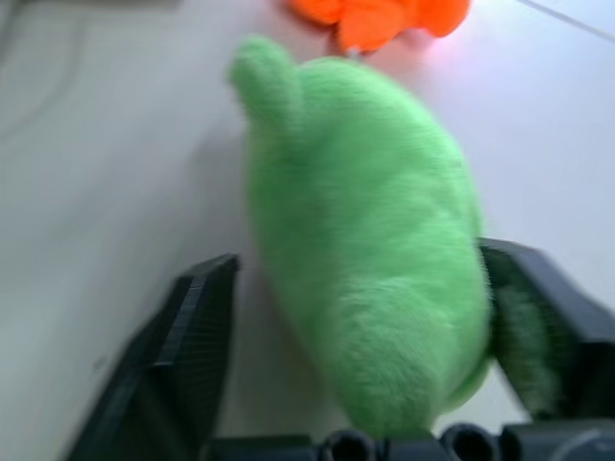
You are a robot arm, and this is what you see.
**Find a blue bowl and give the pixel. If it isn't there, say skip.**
skip

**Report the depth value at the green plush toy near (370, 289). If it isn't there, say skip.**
About 71 mm

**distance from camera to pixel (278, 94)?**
About 86 mm

